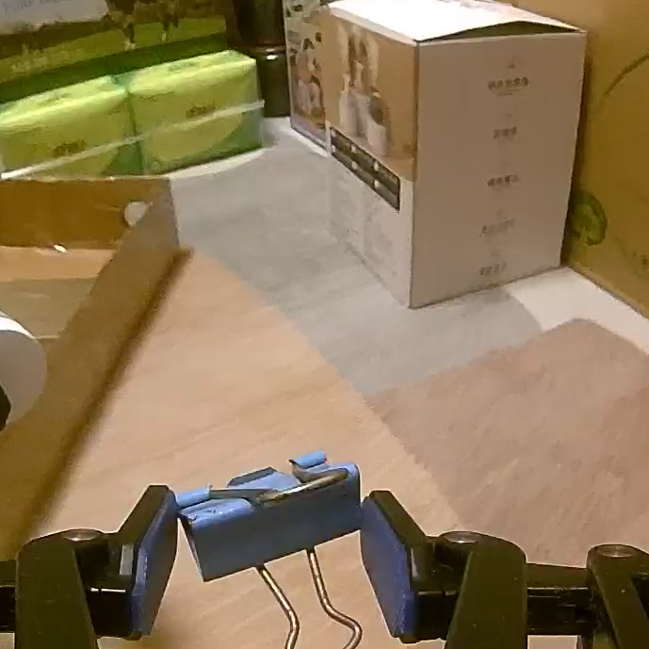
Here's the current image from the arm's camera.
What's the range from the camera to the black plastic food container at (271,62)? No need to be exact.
About 707 mm
